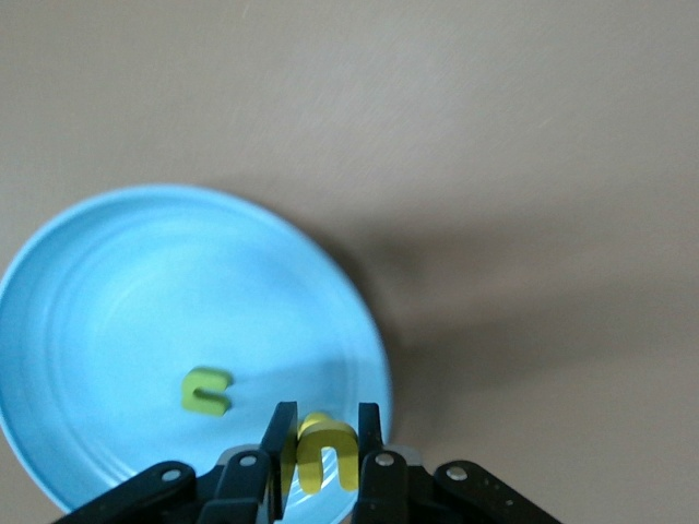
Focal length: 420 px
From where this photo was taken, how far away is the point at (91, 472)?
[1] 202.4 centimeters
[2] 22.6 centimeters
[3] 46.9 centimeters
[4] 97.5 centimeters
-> 2
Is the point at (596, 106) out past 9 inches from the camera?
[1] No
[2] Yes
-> 1
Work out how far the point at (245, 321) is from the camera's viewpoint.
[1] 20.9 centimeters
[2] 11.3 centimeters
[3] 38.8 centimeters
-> 1
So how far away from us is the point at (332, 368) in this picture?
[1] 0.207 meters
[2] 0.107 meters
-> 1
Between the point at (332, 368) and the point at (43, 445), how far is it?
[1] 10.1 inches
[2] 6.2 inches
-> 2
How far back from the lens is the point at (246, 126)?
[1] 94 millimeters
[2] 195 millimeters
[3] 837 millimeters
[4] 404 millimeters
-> 2
